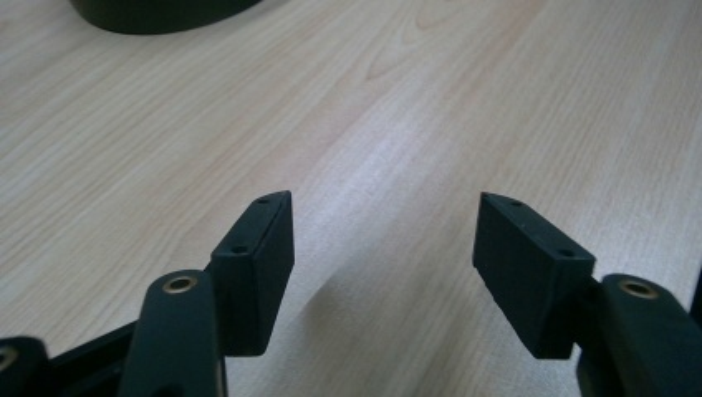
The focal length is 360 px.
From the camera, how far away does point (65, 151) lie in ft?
0.52

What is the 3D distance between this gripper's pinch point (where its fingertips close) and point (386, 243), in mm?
14

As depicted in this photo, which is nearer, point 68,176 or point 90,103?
point 68,176

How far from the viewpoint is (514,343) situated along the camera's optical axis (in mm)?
103

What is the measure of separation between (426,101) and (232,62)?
101mm

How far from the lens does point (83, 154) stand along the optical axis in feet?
0.51

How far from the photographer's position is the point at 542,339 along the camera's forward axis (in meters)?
0.07

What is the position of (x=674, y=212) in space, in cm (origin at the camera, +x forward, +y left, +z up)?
(12.2, -11.1, -0.5)

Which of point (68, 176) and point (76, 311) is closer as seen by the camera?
point (76, 311)

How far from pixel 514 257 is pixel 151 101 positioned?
0.17 metres

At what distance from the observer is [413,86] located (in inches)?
6.42

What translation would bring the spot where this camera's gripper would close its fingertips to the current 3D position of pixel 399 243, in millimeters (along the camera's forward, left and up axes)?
(10, -6, -9)

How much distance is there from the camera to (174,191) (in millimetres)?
142

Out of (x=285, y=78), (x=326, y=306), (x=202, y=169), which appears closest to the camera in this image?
(x=326, y=306)

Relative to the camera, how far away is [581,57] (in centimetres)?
16.6

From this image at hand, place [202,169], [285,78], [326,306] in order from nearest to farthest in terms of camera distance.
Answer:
[326,306]
[202,169]
[285,78]

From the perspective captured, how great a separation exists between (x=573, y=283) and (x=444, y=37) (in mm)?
150

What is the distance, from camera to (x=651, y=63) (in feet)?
0.53

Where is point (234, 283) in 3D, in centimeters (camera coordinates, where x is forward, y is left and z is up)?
(6.9, 2.2, -1.7)

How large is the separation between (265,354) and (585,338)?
82 mm

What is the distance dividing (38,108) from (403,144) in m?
0.18

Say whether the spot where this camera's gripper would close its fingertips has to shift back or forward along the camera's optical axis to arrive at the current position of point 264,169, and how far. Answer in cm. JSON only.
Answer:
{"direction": "forward", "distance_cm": 3.1}

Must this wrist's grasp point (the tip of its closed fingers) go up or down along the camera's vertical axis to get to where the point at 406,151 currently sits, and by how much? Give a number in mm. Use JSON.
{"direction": "up", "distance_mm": 25}

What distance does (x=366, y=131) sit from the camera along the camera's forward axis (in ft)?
0.49

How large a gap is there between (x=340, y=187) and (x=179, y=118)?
0.281ft

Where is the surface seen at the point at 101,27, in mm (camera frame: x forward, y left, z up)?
(206, 143, 99)

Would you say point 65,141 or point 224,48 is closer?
point 65,141
